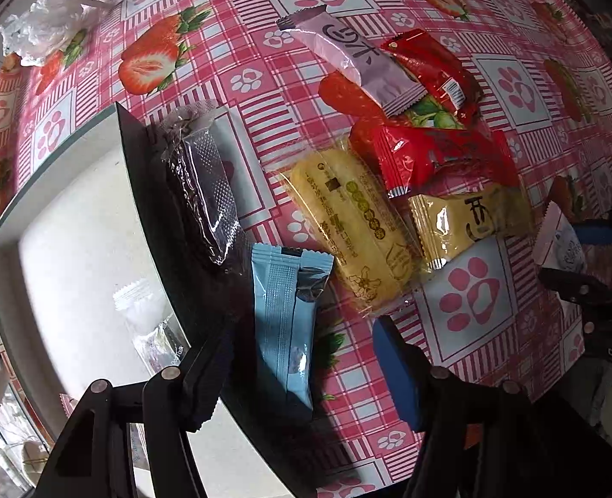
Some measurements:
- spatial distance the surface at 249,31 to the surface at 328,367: 21.3 centimeters
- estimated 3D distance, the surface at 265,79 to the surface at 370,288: 12.8 centimeters
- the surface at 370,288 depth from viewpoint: 11.7 centimeters
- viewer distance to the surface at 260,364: 12.1 centimeters
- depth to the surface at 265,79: 12.8 centimeters
